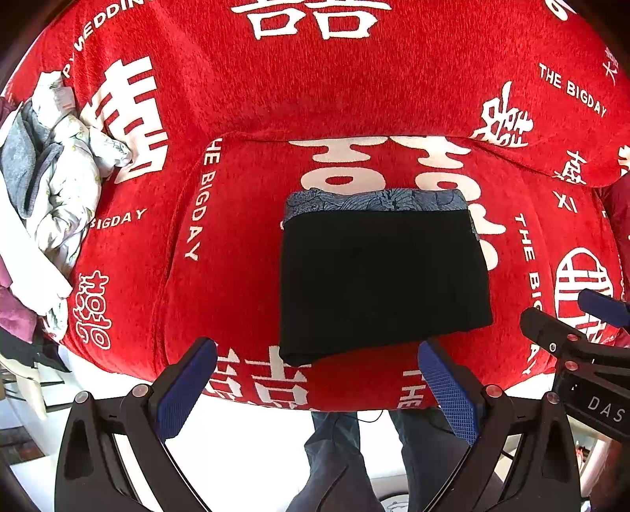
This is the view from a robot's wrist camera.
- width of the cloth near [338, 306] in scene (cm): 17.0
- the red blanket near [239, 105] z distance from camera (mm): 386
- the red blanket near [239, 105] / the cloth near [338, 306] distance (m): 0.418
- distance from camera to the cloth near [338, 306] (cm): 28.6
